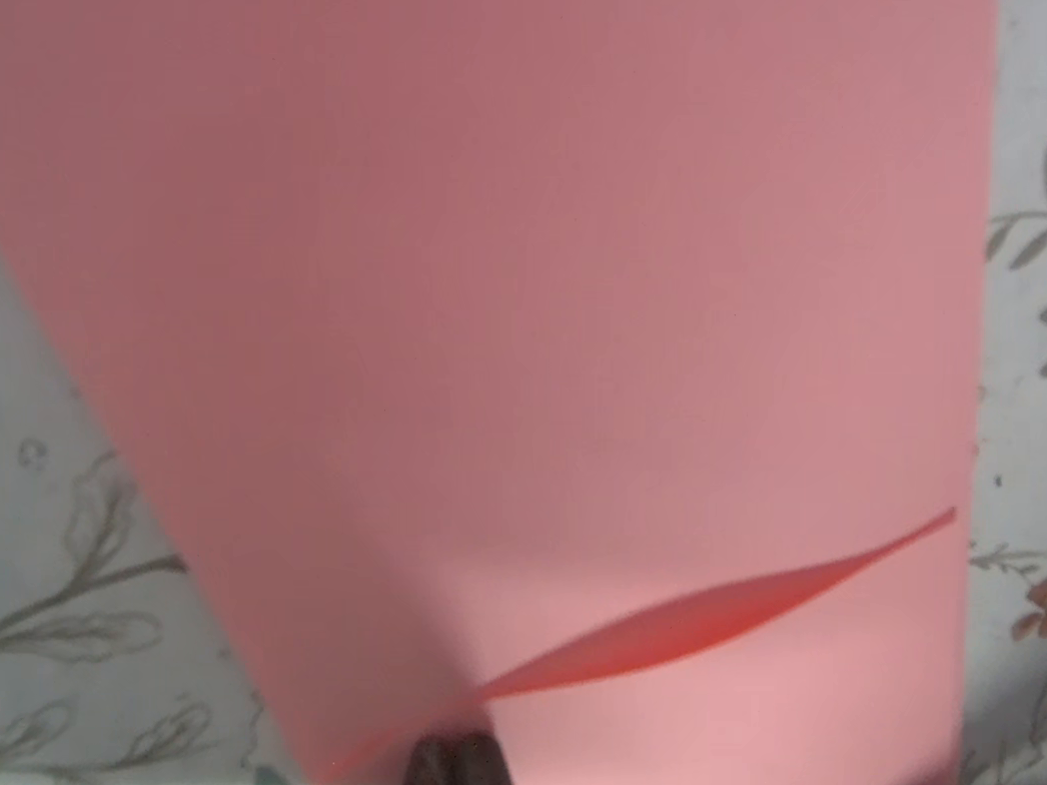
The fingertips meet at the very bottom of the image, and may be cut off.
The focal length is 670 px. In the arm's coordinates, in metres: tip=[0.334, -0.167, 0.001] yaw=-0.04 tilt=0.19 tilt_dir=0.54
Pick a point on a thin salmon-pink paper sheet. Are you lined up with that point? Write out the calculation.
Thin salmon-pink paper sheet: at (460, 133)
Where the gripper would land: (453, 766)
Error right in the image ≈ 0.000 m
Error up in the image ≈ 0.079 m
Image right, in the arm's axes = (cos(yaw), sin(yaw)) = (cos(-0.04), sin(-0.04)) = (0.999, -0.040)
Image up, in the arm's axes = (-sin(yaw), cos(yaw)) = (0.040, 0.999)
Move = error right · image right + error up · image up = 0.000 · (0.999, -0.040) + 0.079 · (0.040, 0.999) = (0.003, 0.079) m
Target = tip + move = (0.334, -0.167) + (0.003, 0.079) = (0.337, -0.088) m
Distance to move = √(0.003² + 0.079²) = 0.079 m
Lined up (within 0.02 m)? 0.079 ≥ 0.02, so no
